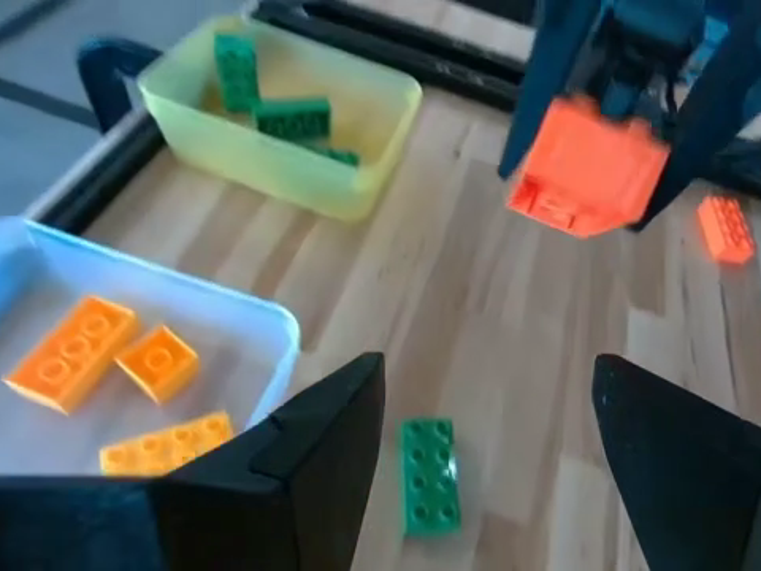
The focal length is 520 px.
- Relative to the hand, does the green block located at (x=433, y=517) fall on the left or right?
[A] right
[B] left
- [B] left
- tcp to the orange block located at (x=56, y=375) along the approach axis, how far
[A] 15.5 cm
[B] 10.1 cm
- [A] 15.5 cm
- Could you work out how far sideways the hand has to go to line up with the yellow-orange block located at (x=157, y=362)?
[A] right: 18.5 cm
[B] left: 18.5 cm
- [B] left: 18.5 cm
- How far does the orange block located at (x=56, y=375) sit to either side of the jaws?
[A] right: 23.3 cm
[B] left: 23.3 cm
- [B] left: 23.3 cm
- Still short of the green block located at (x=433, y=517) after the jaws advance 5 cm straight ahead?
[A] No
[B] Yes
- [B] Yes
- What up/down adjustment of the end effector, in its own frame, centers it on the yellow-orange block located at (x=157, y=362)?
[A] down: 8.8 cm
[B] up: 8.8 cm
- [A] down: 8.8 cm
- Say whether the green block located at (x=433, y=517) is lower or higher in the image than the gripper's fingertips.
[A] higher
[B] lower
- [B] lower
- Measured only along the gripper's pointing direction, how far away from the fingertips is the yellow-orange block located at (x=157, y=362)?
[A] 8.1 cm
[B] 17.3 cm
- [B] 17.3 cm
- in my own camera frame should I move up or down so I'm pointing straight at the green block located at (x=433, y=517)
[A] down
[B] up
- [A] down
